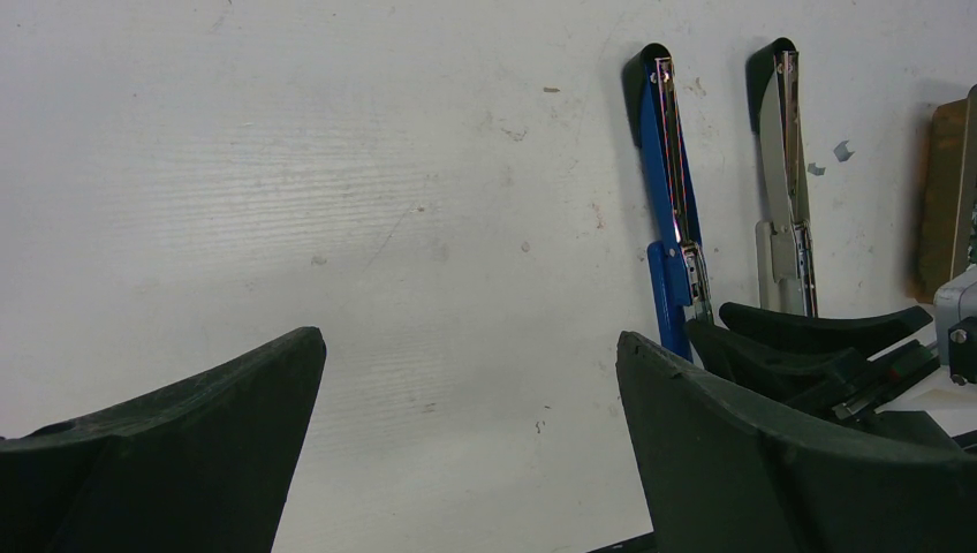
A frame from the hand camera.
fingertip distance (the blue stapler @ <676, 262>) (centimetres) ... 26
